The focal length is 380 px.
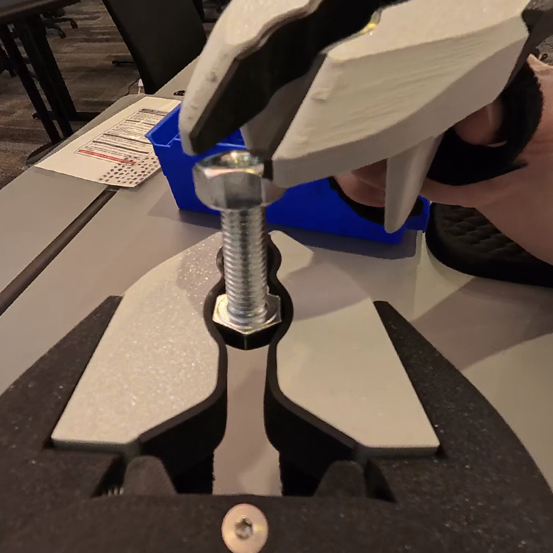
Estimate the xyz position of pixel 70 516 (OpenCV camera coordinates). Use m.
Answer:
(-0.027, 0.031, 0.050)

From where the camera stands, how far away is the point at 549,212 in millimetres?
259

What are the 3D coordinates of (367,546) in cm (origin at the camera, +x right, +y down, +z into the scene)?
(1.1, 3.3, 5.1)

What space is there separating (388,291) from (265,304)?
30.0 centimetres

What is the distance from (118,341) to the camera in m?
0.080

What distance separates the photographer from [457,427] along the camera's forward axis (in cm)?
7.1

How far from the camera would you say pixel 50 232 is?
0.447m

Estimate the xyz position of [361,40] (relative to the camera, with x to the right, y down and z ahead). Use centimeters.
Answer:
(1.5, -4.4, 7.0)

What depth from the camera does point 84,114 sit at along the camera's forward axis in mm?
2349

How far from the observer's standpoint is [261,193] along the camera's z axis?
70 millimetres

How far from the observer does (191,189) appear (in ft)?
1.419

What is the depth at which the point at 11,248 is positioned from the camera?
431 mm

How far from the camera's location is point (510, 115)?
0.100 m
